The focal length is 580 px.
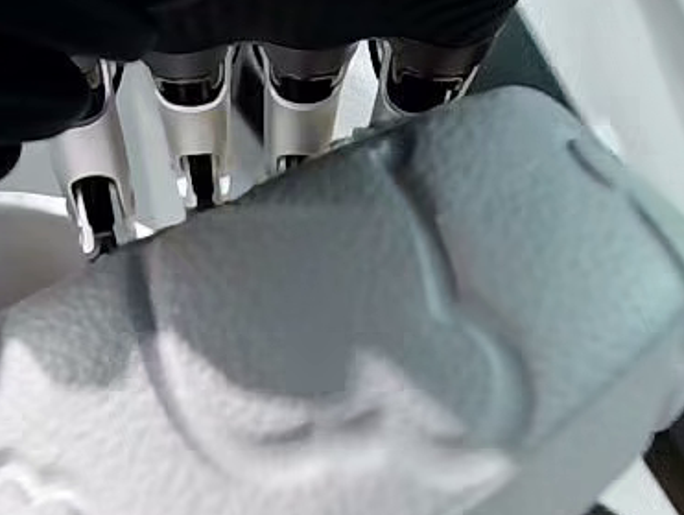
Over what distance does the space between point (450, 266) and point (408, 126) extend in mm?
23

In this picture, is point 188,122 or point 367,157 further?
point 188,122

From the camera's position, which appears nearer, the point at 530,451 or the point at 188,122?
the point at 530,451

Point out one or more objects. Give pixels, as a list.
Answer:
- embossed heart [305, 469]

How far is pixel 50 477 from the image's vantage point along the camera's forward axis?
0.072m

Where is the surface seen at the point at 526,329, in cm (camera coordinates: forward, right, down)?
(7.3, 2.2, 0.9)

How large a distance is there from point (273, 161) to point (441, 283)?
9.2 cm

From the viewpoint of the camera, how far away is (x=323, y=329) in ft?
0.244

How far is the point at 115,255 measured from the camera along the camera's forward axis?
8.2 centimetres

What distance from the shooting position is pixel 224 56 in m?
0.127

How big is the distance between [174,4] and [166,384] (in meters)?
0.045

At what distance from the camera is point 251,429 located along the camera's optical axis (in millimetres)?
69

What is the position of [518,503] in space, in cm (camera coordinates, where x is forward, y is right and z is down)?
(6.9, 2.1, 2.9)

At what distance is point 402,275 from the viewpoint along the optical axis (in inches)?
3.01

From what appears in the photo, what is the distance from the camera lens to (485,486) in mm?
65

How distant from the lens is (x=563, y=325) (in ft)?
0.242
